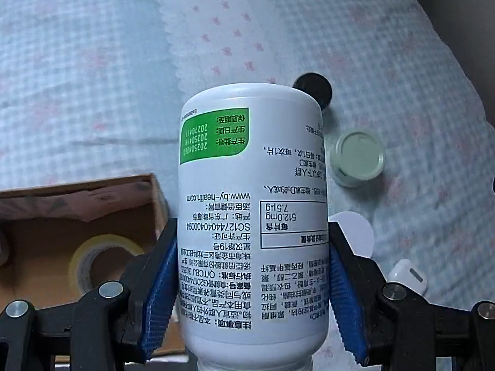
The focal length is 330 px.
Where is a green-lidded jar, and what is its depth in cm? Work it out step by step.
Position in the image: (357, 158)
Edges: (355, 131), (359, 186)
Size in pixels = sqrt((359 - 355)**2 + (186 - 131)**2) = 55 px
Actual size ~ 6.7 cm
Distance from the camera = focal length * actual size / size in pixels = 330 * 6.7 / 55 = 40.2 cm
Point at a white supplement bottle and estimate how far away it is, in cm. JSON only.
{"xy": [252, 219], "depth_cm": 7.7}
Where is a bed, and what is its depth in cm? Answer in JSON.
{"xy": [38, 74], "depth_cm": 38.9}
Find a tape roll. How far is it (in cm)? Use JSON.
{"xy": [101, 262], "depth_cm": 32.5}
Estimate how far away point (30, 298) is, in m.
0.29
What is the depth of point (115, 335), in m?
0.06
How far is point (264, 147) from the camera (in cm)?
8.1
